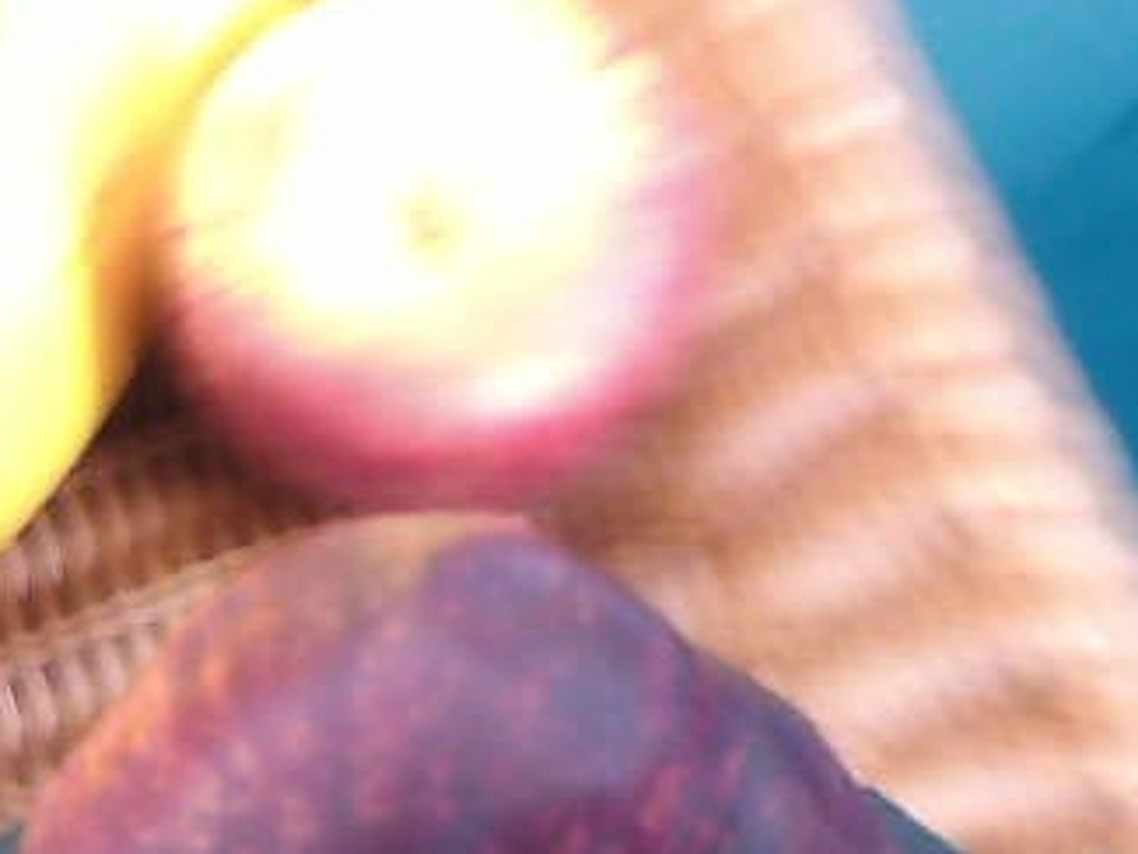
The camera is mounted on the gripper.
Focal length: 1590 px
the red apple at 432,250 breadth	7 cm.
the red apple at 432,250 camera distance	19 cm.
